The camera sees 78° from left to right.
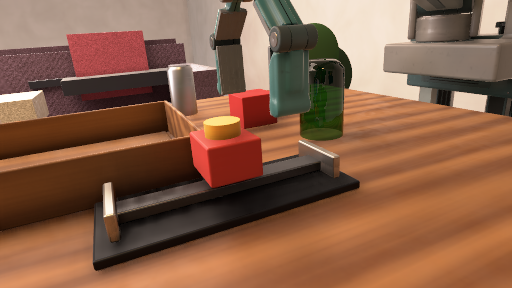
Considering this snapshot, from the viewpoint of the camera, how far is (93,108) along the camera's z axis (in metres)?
2.423

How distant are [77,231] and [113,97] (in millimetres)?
2447

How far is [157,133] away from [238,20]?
0.905ft

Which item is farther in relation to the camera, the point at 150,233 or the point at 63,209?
the point at 63,209

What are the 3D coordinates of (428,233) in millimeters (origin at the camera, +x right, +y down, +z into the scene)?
(120, 62, 221)

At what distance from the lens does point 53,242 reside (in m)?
0.240

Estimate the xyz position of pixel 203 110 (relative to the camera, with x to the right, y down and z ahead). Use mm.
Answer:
(-107, -68, 650)

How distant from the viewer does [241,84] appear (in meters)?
0.300

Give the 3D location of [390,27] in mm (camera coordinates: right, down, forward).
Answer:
(798, -691, 1888)

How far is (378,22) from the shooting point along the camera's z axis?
196.1 cm

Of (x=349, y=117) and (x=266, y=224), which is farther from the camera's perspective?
(x=349, y=117)

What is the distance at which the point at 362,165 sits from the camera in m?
0.337

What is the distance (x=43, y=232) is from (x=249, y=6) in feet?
11.908

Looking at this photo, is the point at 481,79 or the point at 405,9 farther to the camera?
the point at 405,9

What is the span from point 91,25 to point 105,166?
592.7 centimetres

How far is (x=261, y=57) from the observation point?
349.2cm

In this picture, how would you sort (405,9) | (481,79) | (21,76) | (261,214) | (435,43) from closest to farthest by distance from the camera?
(261,214) → (481,79) → (435,43) → (405,9) → (21,76)

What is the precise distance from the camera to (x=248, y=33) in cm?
367.3

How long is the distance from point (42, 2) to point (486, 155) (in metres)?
6.158

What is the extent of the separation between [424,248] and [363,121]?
31.4 cm

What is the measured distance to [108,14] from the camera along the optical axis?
17.395 feet

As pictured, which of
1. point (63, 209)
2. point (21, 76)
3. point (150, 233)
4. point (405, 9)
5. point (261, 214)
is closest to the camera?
point (150, 233)

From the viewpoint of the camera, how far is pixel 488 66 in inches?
29.88
